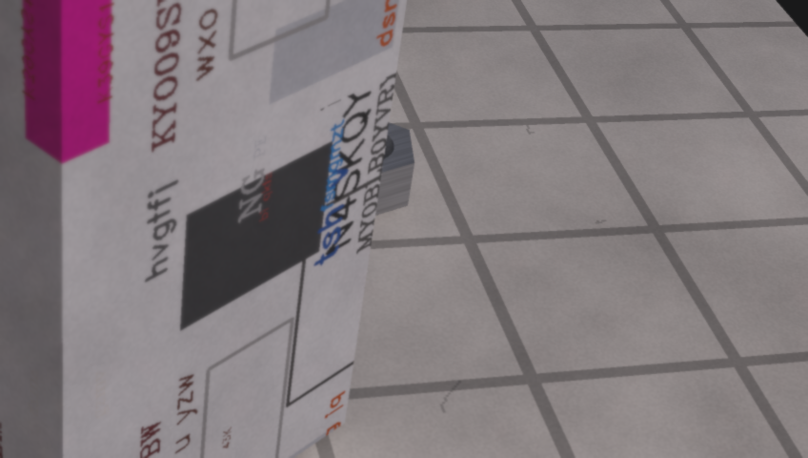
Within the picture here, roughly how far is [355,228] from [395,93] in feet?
0.49

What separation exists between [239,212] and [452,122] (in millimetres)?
176

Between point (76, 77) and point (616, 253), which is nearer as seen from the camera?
point (76, 77)

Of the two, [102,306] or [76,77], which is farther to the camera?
[102,306]

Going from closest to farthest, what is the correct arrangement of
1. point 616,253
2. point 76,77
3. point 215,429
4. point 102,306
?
point 76,77 < point 102,306 < point 215,429 < point 616,253

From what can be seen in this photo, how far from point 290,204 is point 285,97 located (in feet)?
0.08

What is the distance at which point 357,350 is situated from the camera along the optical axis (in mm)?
347

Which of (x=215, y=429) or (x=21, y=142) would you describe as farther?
(x=215, y=429)

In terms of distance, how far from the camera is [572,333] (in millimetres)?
362

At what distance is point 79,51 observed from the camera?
21.1 cm

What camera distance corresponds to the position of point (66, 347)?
0.24 meters

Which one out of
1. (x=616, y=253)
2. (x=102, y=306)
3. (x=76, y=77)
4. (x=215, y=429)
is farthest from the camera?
(x=616, y=253)

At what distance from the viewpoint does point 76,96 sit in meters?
0.21

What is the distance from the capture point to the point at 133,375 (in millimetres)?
258

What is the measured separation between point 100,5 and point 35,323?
5.9cm

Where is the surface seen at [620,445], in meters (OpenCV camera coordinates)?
(0.047, 0.047, 0.334)

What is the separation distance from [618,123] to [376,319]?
118 millimetres

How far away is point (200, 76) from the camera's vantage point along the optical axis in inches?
9.20

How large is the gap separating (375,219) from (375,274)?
0.072ft

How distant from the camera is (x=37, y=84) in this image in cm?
21.5

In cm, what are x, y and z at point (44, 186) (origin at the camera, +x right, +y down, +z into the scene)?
(-5.2, -0.6, 22.5)

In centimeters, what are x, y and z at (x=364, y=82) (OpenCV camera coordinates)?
(-0.7, -2.6, 26.9)

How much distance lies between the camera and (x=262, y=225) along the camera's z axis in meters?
0.27
